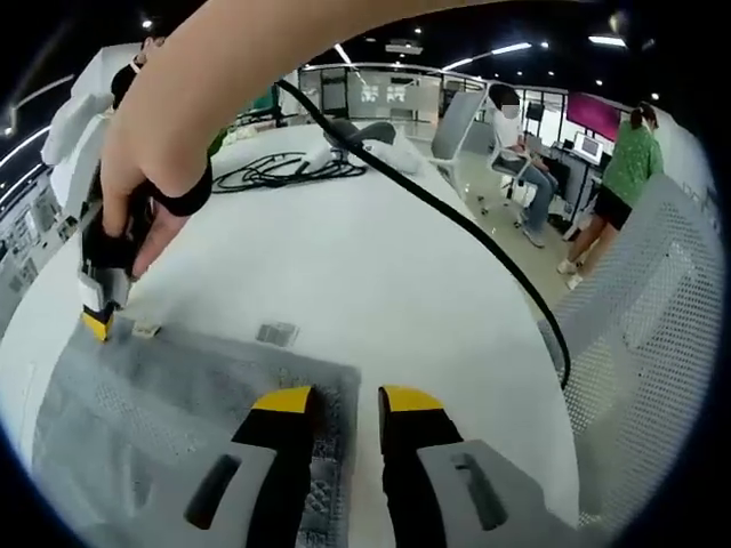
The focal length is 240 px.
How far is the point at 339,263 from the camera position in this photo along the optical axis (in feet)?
0.685

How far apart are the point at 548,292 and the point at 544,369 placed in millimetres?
1714

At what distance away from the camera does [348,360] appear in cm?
13.8

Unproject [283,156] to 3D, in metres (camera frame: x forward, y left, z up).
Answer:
(0.527, 0.183, 0.300)

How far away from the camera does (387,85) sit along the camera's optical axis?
166.15 inches

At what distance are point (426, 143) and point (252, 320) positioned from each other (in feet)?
4.592

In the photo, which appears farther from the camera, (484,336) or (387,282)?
(387,282)

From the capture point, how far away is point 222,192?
373mm

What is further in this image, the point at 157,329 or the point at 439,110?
the point at 439,110

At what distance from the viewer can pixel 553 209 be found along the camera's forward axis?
2173 millimetres

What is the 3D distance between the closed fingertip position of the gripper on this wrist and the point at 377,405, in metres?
0.023

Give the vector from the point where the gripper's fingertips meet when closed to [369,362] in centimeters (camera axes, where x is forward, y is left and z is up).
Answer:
(1.3, -1.0, 0.1)

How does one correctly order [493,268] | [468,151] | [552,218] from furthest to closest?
[468,151], [552,218], [493,268]

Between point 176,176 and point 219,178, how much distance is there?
0.458m

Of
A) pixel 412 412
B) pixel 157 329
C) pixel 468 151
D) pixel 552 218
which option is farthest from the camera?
pixel 468 151

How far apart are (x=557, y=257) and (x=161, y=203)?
8.155 ft

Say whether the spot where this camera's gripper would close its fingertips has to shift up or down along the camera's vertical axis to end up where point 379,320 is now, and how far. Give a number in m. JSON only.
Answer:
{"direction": "up", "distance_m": 0.022}

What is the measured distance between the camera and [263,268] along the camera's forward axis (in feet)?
0.668

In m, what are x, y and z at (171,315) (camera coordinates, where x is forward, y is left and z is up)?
(0.159, 0.157, -0.031)

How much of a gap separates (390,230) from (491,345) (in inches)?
6.19

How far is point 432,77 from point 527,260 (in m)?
5.265

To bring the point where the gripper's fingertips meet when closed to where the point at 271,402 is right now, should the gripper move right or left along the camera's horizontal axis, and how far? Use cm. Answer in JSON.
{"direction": "left", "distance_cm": 3.5}

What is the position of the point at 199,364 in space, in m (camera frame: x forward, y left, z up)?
(0.128, 0.105, -0.057)

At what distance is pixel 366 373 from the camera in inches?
5.18

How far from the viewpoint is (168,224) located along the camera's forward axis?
0.404ft

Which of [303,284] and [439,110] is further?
[439,110]

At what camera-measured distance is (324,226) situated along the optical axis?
259 millimetres
